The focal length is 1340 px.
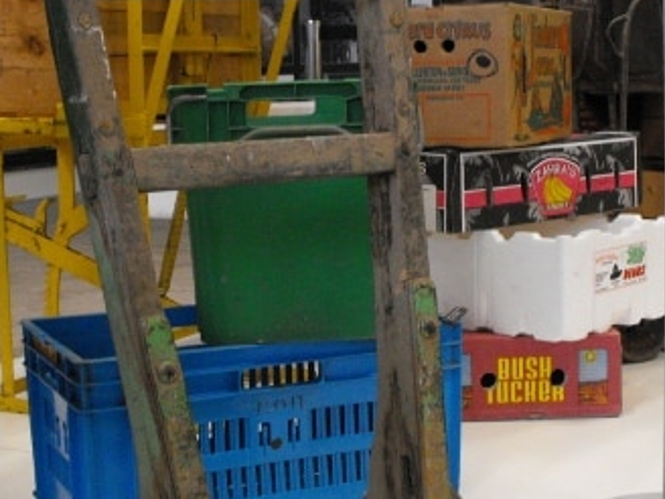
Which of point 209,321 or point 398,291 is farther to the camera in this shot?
point 209,321

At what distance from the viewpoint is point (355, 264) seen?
2.23 m

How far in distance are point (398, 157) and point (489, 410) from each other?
4.75 feet

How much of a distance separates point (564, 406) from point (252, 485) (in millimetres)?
1077

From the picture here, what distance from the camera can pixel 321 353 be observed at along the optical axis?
2.19 m

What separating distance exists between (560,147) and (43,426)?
1456 millimetres

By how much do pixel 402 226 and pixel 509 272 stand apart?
1.36 metres

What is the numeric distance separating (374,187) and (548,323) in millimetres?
1324

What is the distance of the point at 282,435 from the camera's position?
7.17ft

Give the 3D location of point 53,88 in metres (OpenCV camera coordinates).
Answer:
(-0.68, -0.39, 3.26)

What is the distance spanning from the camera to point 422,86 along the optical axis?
129 inches

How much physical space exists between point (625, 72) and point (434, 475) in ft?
8.32

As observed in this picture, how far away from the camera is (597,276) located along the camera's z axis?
303 centimetres

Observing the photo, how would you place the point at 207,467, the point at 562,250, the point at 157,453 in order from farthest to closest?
the point at 562,250 → the point at 207,467 → the point at 157,453

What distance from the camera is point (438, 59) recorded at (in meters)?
3.27

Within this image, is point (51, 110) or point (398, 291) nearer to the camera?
point (398, 291)

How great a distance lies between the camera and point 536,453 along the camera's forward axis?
2793 millimetres

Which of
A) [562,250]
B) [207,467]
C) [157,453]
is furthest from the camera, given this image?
[562,250]

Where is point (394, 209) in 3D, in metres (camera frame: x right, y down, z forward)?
(0.08, -0.05, 1.74)

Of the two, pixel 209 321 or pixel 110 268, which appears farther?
pixel 209 321

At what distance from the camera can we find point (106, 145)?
1570 mm

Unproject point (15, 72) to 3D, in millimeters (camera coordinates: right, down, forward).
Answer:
(-788, -441, 3321)

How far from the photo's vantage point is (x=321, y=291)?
223 centimetres
